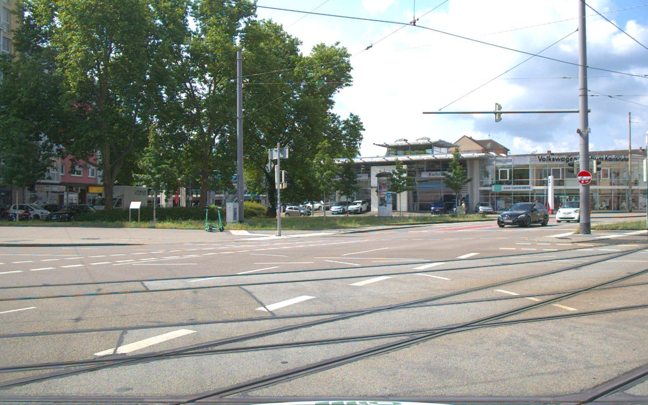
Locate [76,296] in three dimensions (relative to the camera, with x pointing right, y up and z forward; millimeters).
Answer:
(-4352, -1586, 9372)

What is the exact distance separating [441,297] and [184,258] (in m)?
9.01

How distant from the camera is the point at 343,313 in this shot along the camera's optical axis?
7.52 metres

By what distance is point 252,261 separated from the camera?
46.8ft

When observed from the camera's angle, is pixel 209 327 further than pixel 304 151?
No

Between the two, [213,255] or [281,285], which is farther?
[213,255]

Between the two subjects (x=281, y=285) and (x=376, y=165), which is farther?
(x=376, y=165)

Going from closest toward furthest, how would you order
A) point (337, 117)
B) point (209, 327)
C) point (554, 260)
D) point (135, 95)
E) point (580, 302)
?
1. point (209, 327)
2. point (580, 302)
3. point (554, 260)
4. point (135, 95)
5. point (337, 117)

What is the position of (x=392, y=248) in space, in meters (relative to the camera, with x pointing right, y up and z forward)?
(2.06, -1.54, 17.96)

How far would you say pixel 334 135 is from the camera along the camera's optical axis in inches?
2094

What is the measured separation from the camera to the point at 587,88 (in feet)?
80.4

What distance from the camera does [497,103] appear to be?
90.0 ft

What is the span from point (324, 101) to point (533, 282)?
1594 inches

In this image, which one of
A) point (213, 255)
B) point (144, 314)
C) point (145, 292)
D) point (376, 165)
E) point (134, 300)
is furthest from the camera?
point (376, 165)

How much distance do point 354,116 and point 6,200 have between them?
114ft

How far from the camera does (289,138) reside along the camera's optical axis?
49250mm

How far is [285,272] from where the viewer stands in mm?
12281

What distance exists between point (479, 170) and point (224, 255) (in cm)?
6346

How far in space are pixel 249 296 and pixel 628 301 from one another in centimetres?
585

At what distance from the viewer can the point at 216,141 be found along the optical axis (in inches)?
1893

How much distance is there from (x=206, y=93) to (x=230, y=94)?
6.39 meters

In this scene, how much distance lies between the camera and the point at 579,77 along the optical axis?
2454 cm

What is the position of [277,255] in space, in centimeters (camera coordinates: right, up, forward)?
(-152, -156, 1585)
